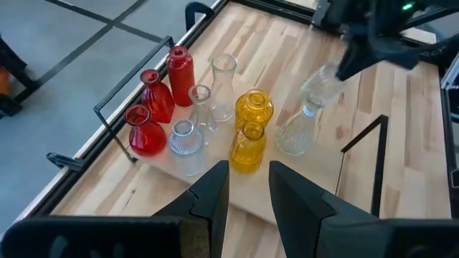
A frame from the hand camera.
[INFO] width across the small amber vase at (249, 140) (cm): 5.4
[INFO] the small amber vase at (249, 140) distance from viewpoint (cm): 37.2
